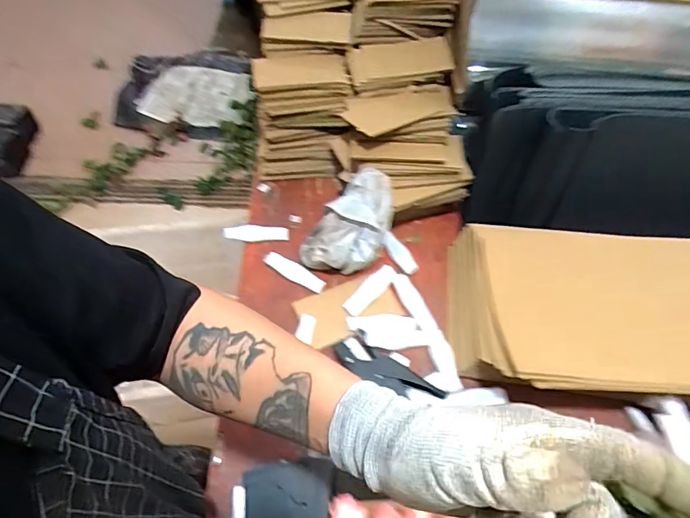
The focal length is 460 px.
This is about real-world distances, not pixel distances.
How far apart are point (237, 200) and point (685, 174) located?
1456 mm

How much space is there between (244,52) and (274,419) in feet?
7.121

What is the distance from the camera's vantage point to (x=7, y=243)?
0.214 metres

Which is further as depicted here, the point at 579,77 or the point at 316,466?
the point at 579,77

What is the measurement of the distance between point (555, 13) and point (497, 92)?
0.119m

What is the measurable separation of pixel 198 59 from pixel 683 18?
2.187 metres

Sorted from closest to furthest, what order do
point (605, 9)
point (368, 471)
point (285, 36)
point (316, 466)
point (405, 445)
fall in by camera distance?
point (405, 445), point (368, 471), point (316, 466), point (605, 9), point (285, 36)

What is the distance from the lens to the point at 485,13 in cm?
60.9

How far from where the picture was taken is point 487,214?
73.4 centimetres

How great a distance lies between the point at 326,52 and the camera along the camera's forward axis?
0.771 m

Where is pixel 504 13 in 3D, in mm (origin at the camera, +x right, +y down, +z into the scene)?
(207, -320, 605)

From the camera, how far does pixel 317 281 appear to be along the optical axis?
0.673 m

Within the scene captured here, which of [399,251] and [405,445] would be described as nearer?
[405,445]

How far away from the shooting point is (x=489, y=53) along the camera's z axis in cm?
64.1

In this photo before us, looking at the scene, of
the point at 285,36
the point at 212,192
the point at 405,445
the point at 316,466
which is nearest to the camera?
the point at 405,445

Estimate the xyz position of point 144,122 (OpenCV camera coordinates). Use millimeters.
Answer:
(-926, -631, 2142)

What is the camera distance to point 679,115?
0.600 metres

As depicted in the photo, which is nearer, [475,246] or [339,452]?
[339,452]

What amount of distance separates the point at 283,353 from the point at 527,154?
19.04 inches

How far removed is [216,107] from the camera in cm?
209.5

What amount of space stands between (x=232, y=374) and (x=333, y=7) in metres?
0.686

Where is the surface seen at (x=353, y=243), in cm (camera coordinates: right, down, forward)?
(1.3, -2.2, 66.3)

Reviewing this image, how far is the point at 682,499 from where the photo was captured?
0.185 metres
